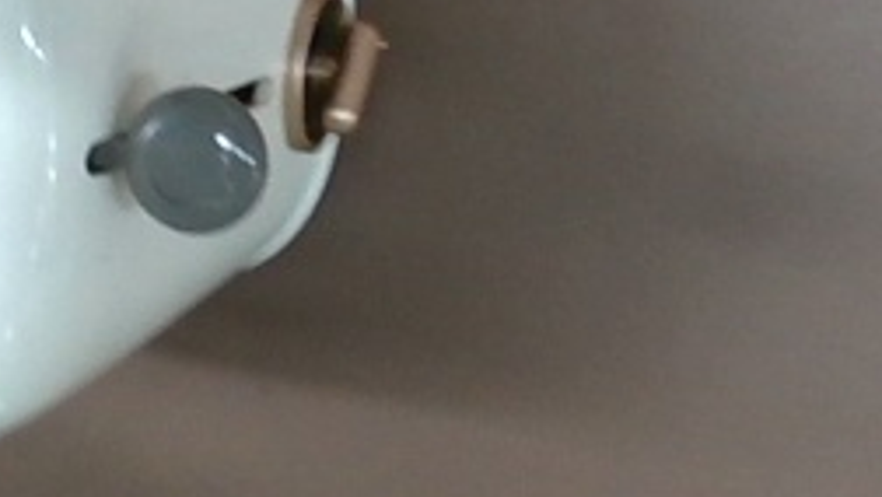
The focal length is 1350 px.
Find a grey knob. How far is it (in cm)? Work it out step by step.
Pixel: (190, 148)
Opposite edges: (140, 109), (244, 213)
Size in pixels = √((244 − 140)² + (213 − 109)²) = 147 px
Actual size ≈ 2.4 cm
Depth = focal length × actual size ÷ size in pixels = 1350 × 2.4 ÷ 147 = 22.0 cm
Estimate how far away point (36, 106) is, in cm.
21.1
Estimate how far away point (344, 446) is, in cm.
38.2
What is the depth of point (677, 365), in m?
0.35
